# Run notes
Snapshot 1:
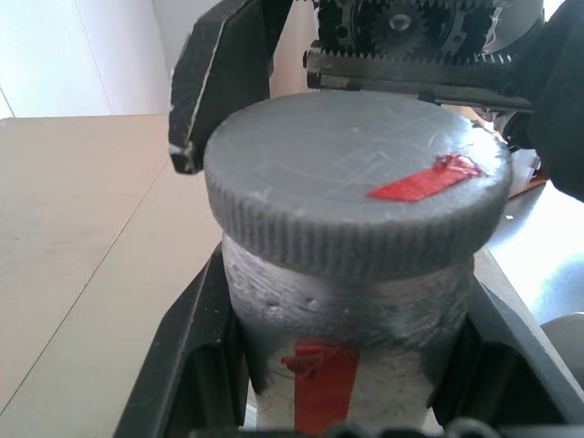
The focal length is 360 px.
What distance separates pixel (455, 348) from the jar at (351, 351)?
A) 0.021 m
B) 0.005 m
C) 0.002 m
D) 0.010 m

A

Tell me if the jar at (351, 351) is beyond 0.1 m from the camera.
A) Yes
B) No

B

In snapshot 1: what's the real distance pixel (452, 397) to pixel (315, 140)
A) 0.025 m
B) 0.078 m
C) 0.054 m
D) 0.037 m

C

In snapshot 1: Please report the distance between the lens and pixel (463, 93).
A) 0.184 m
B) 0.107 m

B

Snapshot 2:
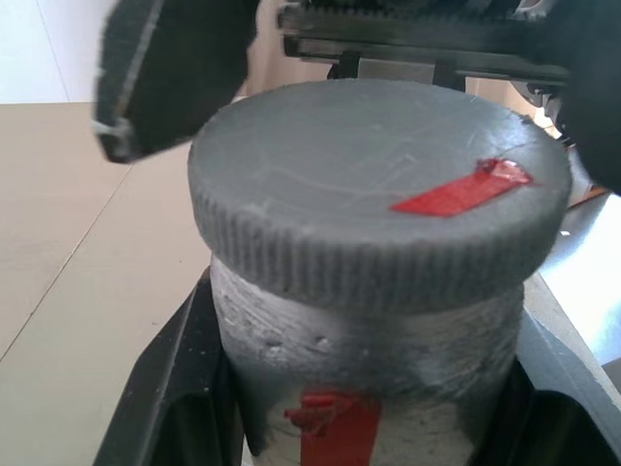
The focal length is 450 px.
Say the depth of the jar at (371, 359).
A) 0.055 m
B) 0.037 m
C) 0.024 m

A

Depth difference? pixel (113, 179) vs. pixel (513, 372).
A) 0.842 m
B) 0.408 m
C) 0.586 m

B

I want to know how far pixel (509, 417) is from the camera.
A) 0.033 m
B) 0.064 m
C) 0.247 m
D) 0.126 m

B

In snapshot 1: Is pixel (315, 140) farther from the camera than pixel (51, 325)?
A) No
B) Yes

A

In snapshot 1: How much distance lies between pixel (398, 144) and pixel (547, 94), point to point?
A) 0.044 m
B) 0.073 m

A

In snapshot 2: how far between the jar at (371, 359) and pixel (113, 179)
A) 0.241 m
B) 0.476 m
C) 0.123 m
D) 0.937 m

B

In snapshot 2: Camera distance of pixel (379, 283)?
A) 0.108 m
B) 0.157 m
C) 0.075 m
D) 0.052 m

D

